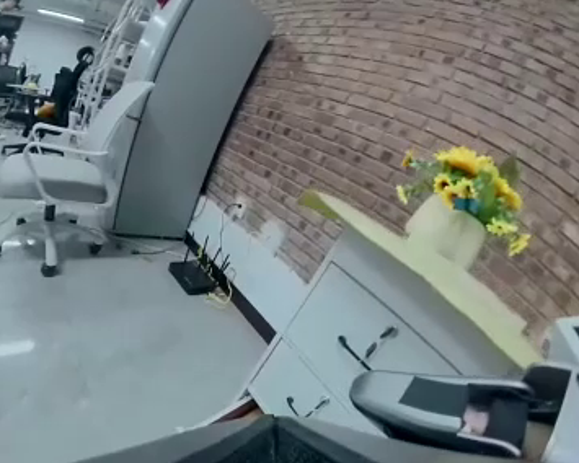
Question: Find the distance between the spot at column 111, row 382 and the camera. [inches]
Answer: 21.4 in.

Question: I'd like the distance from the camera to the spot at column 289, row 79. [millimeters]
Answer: 1301 mm.

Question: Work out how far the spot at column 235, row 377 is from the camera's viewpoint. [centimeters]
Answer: 81.0 cm.

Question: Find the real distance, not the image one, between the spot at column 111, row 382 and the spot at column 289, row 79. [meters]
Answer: 1.576 m.

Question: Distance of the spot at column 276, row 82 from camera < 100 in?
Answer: Yep.

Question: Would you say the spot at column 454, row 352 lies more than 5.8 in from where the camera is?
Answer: Yep.

